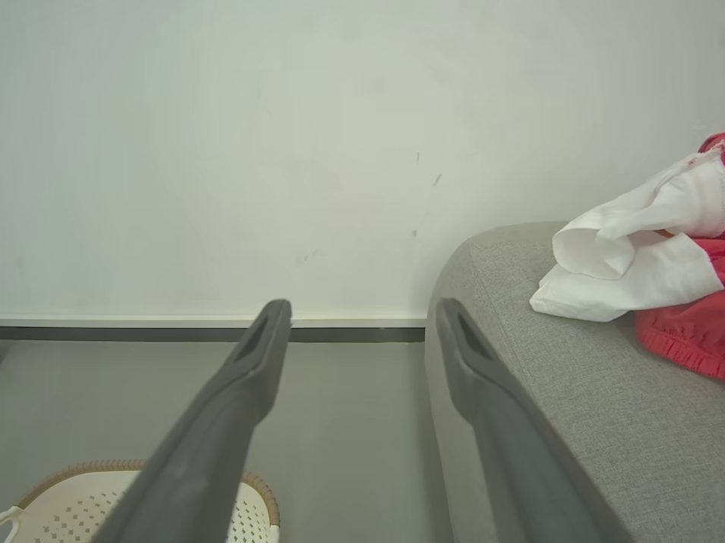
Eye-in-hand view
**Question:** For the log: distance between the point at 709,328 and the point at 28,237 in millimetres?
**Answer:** 988

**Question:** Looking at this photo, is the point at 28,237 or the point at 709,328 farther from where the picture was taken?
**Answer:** point at 28,237

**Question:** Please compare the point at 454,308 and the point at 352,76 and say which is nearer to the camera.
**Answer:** point at 454,308

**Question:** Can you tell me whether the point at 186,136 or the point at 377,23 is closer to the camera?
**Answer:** point at 377,23

